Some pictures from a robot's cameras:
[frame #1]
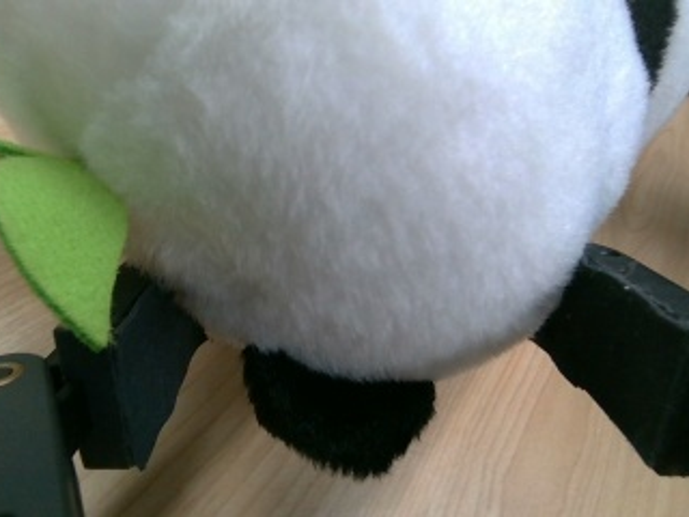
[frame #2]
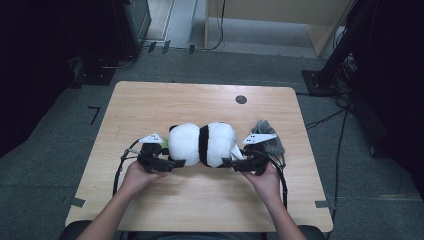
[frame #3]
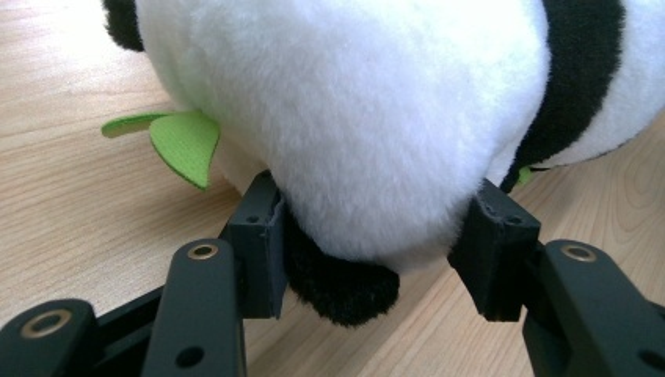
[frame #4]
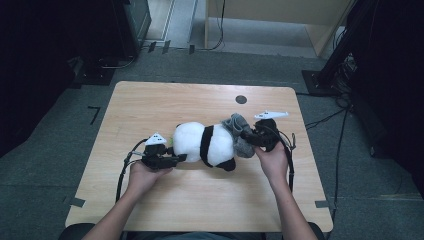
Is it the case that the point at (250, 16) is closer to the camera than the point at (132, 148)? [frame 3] yes
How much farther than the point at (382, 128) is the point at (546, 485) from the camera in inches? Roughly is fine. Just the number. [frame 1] 4
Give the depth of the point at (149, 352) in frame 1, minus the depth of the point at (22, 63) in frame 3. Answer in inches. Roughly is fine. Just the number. -3
